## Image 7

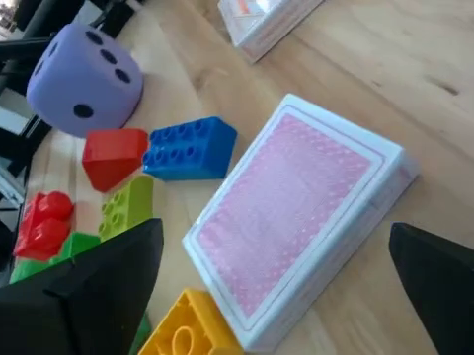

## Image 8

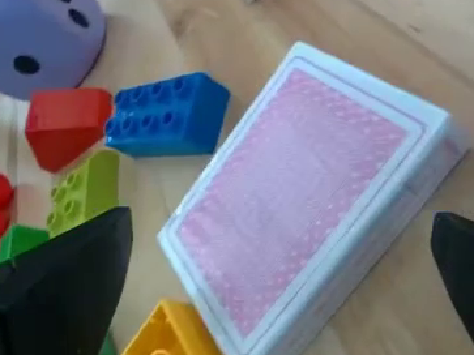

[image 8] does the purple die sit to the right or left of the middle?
left
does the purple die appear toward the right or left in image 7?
left
